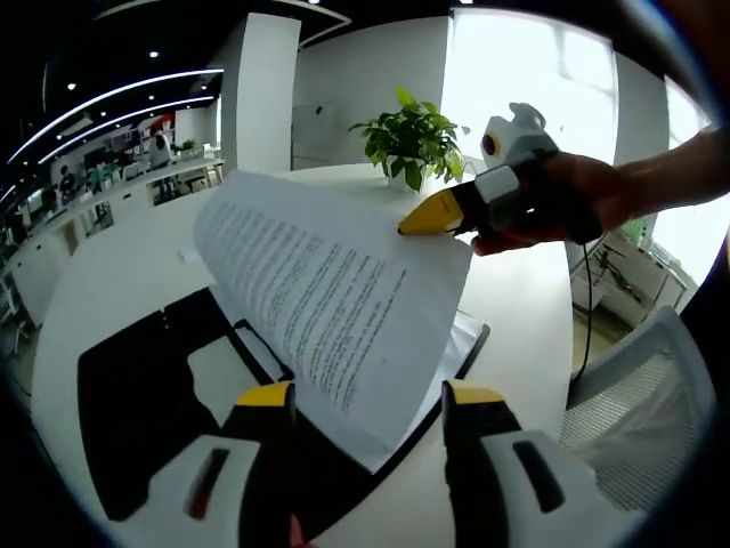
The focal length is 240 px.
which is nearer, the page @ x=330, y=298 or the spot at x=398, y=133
the page @ x=330, y=298
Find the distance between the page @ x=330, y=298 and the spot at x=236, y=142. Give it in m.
roughly 2.75 m
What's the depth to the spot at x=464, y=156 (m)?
roughly 2.02 m
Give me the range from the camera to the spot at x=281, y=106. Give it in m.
roughly 2.21 m
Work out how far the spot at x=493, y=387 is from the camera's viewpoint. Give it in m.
roughly 0.20 m
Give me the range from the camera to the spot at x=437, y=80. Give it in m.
roughly 1.83 m
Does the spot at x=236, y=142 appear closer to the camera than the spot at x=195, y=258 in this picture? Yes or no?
no
